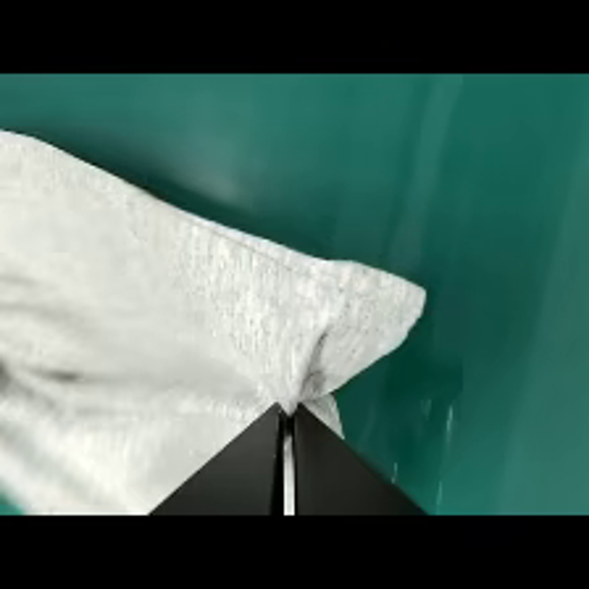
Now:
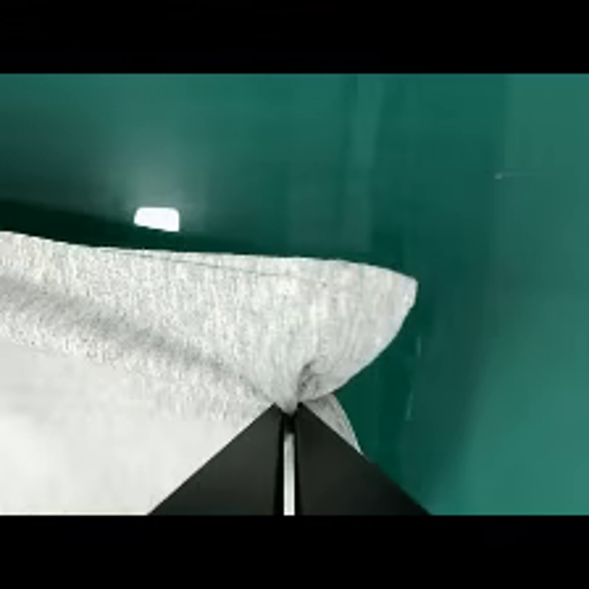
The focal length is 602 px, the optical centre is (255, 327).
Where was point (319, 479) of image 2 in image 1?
on the gripper
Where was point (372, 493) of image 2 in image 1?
on the gripper
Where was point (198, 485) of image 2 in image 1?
on the gripper
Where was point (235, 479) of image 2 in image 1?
on the gripper
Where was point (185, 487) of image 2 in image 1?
on the gripper
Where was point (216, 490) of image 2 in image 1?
on the gripper
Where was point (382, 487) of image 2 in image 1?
on the gripper
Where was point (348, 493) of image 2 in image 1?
on the gripper
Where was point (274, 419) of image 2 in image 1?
on the gripper
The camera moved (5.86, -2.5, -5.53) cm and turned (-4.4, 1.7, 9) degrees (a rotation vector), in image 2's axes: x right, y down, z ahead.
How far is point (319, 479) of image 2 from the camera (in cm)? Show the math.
In image 1: it moves with the camera, so can't triangulate
Depth by eye ~ 12.0 cm
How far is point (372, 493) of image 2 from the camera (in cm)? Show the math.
In image 1: it moves with the camera, so can't triangulate
Depth by eye ~ 11.2 cm
